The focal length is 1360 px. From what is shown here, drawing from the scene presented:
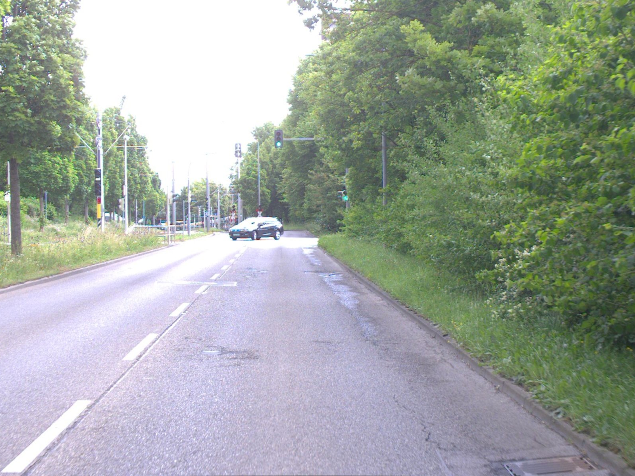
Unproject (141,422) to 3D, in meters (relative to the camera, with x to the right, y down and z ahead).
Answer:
(-1.31, 1.37, 10.12)

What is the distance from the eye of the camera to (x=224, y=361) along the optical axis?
14342 millimetres

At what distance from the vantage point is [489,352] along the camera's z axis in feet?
43.8

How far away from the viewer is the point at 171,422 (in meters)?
10.2

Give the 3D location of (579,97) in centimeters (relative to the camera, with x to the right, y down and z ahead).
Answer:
(205, -109, 1065)

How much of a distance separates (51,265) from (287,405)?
2334 cm

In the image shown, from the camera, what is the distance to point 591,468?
27.1 feet

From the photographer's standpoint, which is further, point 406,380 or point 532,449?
point 406,380

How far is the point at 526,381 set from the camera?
1156 cm

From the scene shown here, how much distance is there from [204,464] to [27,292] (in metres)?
18.4

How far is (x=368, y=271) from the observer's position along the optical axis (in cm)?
3467

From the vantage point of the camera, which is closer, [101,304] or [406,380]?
[406,380]

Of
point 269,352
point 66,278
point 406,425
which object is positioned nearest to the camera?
point 406,425

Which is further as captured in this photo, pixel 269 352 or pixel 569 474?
pixel 269 352

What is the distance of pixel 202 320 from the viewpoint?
64.7 feet

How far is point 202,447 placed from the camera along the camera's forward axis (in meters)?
9.03

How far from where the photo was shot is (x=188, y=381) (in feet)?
41.3

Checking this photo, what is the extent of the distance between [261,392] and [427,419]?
1.93m

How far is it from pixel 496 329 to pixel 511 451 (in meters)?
5.24

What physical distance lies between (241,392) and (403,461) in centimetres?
346

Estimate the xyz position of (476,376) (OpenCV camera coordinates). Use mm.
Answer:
(1515, 1315, 13042)

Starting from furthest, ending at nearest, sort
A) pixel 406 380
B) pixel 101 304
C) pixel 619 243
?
pixel 101 304 > pixel 406 380 > pixel 619 243

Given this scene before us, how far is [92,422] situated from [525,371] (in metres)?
3.75
